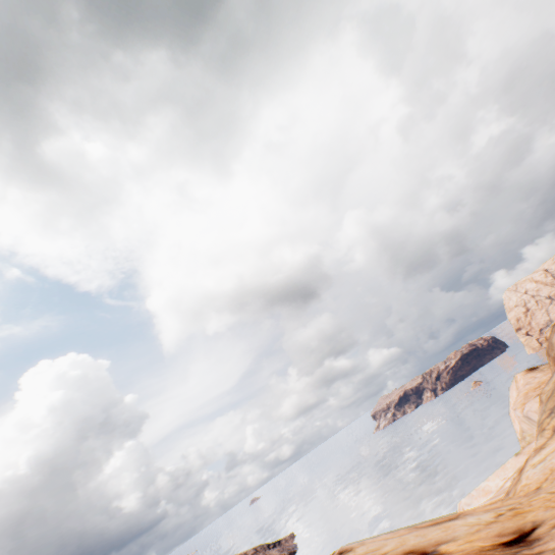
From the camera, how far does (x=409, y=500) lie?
74.4 metres

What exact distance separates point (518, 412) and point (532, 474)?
20956mm

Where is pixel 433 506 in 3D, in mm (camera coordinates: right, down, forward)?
(32836, 48240, 63950)

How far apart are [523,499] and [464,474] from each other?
8241 centimetres

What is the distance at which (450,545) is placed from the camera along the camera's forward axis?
502cm

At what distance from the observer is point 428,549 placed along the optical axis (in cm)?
517

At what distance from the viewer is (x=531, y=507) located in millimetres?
5589

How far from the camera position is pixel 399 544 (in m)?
6.03

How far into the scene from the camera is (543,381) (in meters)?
24.3

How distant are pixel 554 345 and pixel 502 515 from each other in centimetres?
1224

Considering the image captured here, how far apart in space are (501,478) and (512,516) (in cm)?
1636

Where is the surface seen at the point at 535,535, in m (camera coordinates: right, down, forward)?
(3.68, 3.69, 4.27)

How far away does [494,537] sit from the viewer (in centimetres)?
475

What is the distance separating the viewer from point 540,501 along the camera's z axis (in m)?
5.66

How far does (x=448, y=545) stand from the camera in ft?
16.6

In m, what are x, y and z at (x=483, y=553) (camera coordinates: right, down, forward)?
(2.92, 3.92, 4.25)

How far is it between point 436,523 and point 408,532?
63 centimetres
